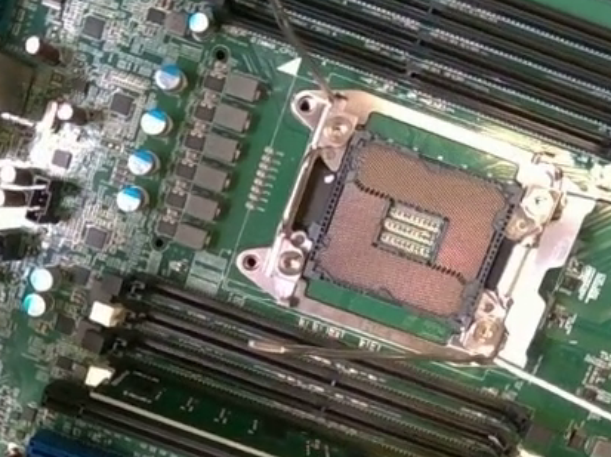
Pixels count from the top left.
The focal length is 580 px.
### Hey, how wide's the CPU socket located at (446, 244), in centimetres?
8.5 centimetres.

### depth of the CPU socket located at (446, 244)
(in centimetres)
19.6 centimetres.

